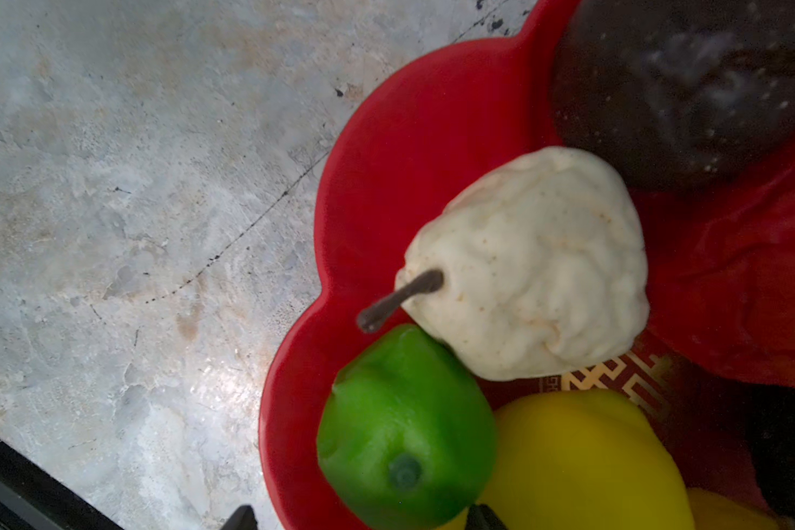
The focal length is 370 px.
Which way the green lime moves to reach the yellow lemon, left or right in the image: right.
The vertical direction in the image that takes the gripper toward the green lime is up.
